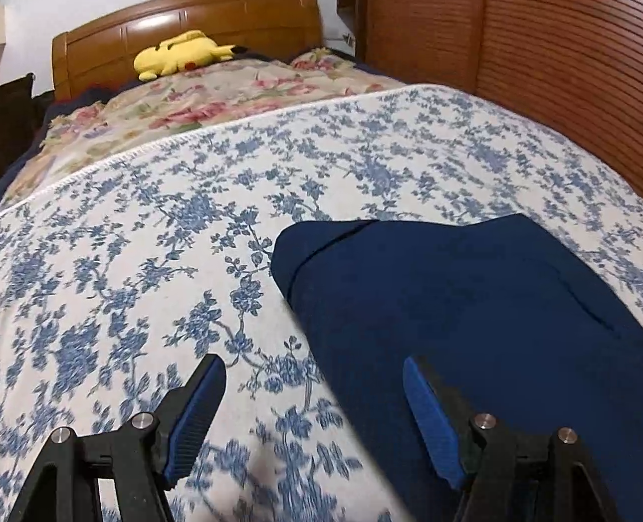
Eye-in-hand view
Prompt: Tell which is farther away: the blue floral sheet at pixel (122, 258) or the point at (535, 167).
Response: The point at (535, 167)

Prompt: From the point at (328, 126), how far is the blue floral sheet at pixel (122, 258)?
Response: 37 cm

Prompt: Tell me if the point at (328, 126) is beyond 22 cm from the camera. Return a boolean.
Response: True

Prompt: Camera-to-point at (575, 248) range?
Response: 27 cm

Prompt: Report the depth value at the point at (508, 104).
Response: 70 cm

Prompt: Which of the point at (342, 492) or the point at (384, 30) is the shorter distance from the camera?
Response: The point at (342, 492)

